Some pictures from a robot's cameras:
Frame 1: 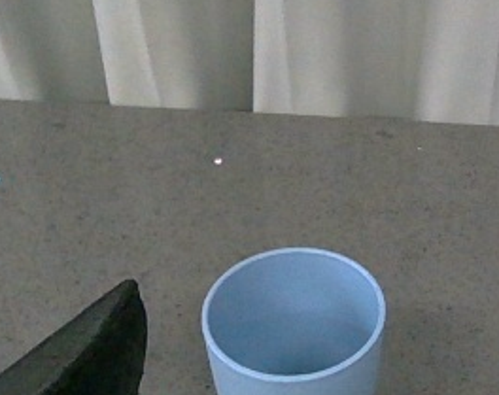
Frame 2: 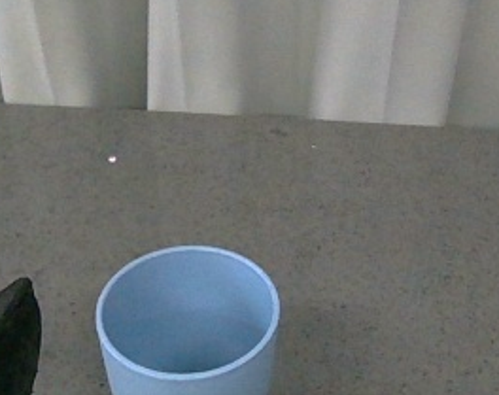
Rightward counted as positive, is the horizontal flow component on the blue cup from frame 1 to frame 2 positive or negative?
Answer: Negative
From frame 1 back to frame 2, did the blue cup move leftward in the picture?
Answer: Yes
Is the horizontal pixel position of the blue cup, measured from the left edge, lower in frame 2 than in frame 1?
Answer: Yes
